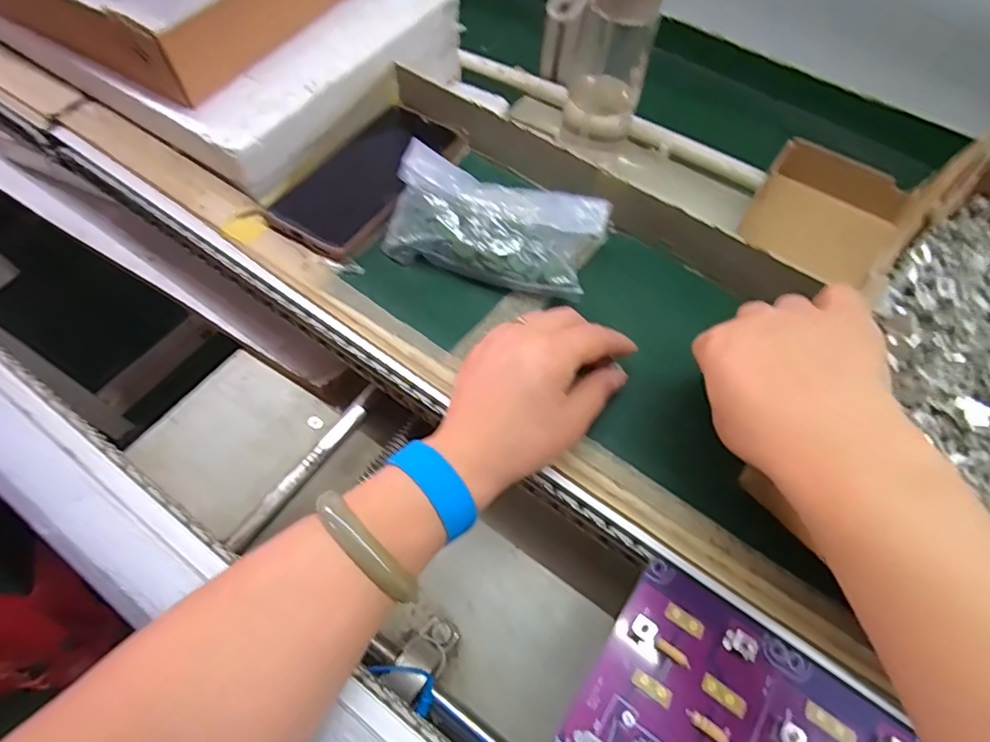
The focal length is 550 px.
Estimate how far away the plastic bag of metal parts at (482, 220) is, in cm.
39.4
